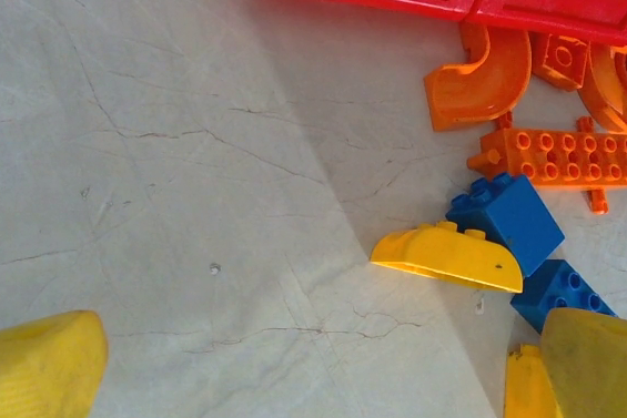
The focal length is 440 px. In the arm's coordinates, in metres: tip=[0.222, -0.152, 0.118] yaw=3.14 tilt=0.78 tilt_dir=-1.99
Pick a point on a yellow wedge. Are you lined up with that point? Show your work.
Yellow wedge: pixel (447, 257)
Spot straight below the gripper: (232, 308)
Error right in the image: about 0.085 m
Error up in the image: about 0.020 m
Image right, in the arm's axes = (cos(yaw), sin(yaw)) = (cos(3.14), sin(3.14)) = (-1.000, 0.002)
Image up, in the arm's axes = (-sin(yaw), cos(yaw)) = (-0.002, -1.000)
Move = error right * image right + error up * image up = 0.085 * (-1.000, 0.002) + 0.020 * (-0.002, -1.000) = (-0.085, -0.020) m
Goal = tip + move = (0.222, -0.152) + (-0.085, -0.020) = (0.137, -0.172) m
Distance to move = sqrt((-0.085)^2 + (-0.020)^2) = 0.087 m
Lined up (within 0.02 m)? 0.087 >= 0.02, so no
